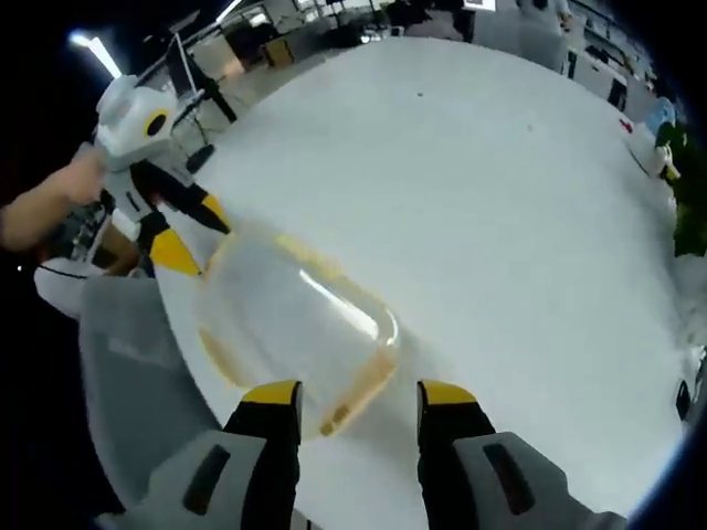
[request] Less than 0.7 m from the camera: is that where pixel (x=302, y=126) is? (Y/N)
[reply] Y
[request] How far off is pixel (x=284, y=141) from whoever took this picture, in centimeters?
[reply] 37.1 cm
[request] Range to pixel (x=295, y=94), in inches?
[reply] 18.8 in
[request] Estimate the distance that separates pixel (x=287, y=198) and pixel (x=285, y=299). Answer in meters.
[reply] 0.146 m
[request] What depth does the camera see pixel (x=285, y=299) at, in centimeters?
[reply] 24.4 cm
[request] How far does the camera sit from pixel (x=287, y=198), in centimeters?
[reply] 30.2 cm
